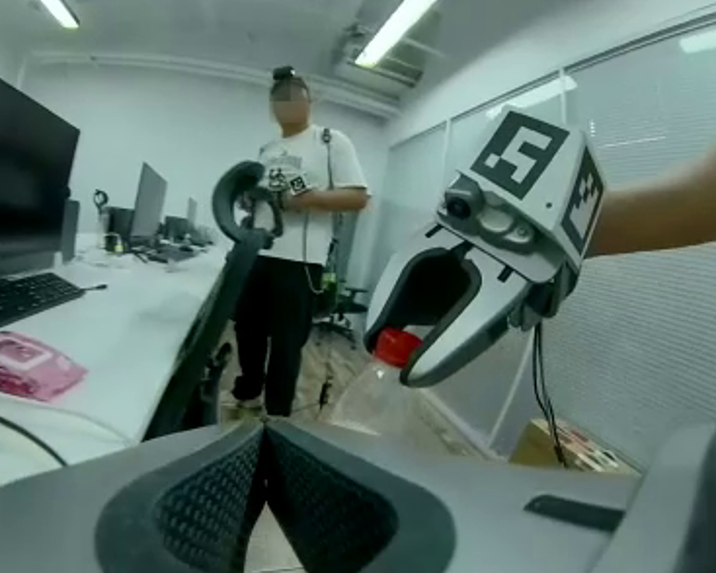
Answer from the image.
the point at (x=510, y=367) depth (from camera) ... 1.78 m
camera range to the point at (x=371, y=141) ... 3.65 m
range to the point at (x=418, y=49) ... 2.89 m
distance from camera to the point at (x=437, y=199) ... 2.69 m
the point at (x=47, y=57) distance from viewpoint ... 1.59 m
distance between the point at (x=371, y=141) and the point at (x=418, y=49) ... 1.23 m
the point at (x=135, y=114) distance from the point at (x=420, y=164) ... 3.17 m
